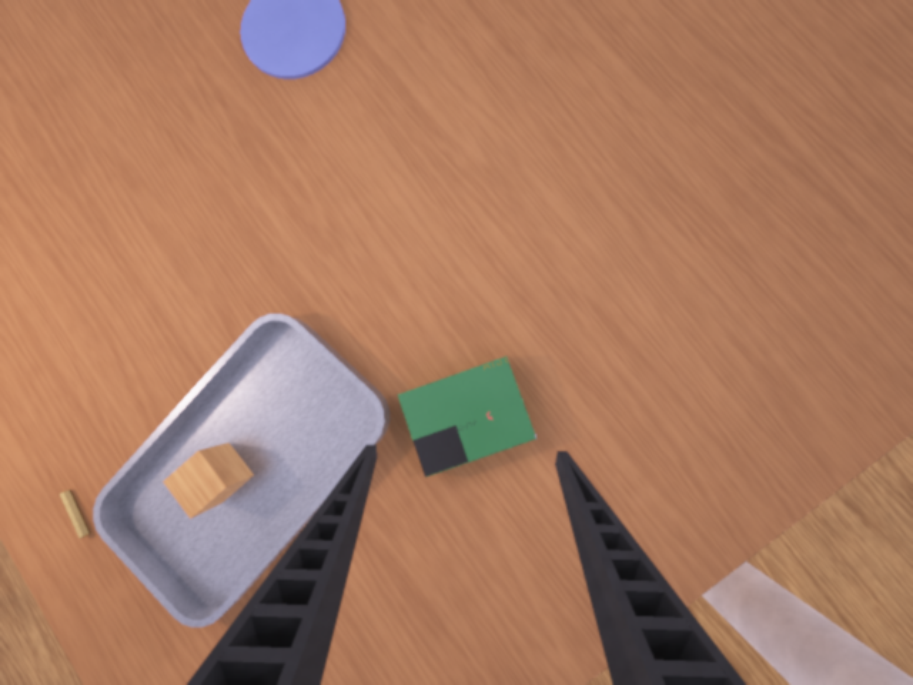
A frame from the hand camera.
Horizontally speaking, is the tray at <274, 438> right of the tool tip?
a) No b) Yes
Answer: a) No
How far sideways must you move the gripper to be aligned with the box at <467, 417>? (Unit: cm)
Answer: Right 0.3 centimetres.
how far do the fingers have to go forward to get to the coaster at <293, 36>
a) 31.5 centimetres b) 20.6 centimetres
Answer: a) 31.5 centimetres
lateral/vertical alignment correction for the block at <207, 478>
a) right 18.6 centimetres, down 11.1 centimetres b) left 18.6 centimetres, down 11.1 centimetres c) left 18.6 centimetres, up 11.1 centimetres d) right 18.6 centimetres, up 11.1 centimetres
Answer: b) left 18.6 centimetres, down 11.1 centimetres
